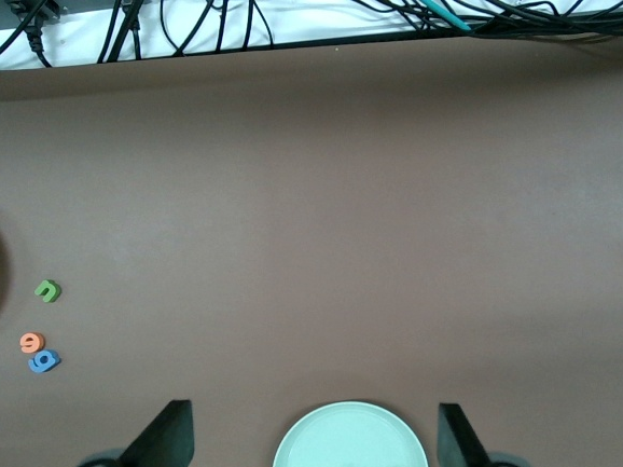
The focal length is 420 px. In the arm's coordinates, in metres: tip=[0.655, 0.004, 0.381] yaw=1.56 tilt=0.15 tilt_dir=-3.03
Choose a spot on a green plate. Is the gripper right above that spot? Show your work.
Green plate: at (355, 437)
Spot straight below the gripper: (341, 317)
Error right in the picture ~ 0.017 m
Error up in the picture ~ -0.157 m
Picture right, in the arm's axes = (cos(yaw), sin(yaw)) = (cos(1.56), sin(1.56)) = (0.011, 1.000)
Picture up, in the arm's axes = (-sin(yaw), cos(yaw)) = (-1.000, 0.011)
Move = error right * picture right + error up * picture up = 0.017 * (0.011, 1.000) + (-0.157) * (-1.000, 0.011) = (0.157, 0.015) m
New position = tip + move = (0.655, 0.004) + (0.157, 0.015) = (0.812, 0.019) m
Distance to move = sqrt(0.157**2 + 0.015**2) = 0.158 m
Lined up (within 0.02 m)? 0.158 >= 0.02, so no
